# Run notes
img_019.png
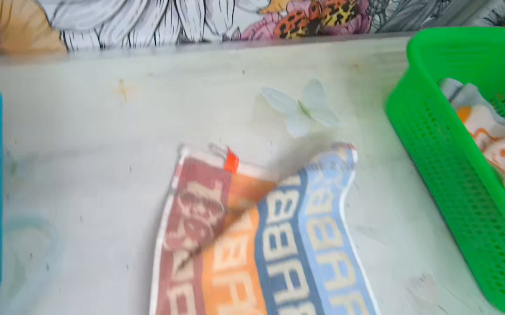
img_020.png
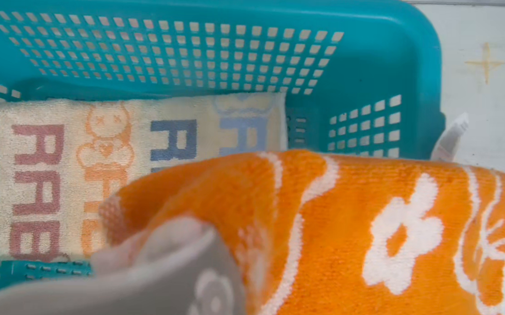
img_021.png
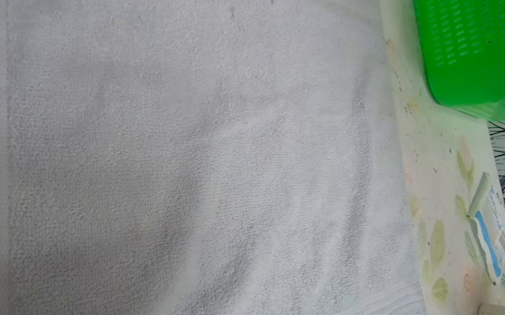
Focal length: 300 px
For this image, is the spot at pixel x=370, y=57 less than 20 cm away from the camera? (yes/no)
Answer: No
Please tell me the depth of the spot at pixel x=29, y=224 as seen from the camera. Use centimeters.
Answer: 11.2 cm
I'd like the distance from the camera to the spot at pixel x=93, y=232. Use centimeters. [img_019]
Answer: 28.4 cm
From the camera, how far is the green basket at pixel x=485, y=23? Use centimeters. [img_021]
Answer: 34.9 cm
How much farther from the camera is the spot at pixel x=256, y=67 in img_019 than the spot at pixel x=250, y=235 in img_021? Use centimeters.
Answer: 27.3 cm
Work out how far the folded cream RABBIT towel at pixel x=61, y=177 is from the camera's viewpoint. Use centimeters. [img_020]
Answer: 24.3 cm
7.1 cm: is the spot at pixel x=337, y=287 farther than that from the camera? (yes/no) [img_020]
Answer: Yes
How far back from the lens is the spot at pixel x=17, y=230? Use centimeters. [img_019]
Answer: 25.7 cm
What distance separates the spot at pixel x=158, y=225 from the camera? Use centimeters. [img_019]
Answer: 31.1 cm
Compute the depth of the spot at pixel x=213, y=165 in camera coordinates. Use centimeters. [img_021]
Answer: 18.0 cm
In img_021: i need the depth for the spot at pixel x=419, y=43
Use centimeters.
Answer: 41.9 cm
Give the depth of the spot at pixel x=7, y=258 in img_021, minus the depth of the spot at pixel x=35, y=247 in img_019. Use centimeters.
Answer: -15.2 cm
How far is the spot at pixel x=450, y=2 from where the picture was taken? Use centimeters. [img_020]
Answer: 33.6 cm
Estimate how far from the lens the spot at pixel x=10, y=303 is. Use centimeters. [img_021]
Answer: 10.4 cm
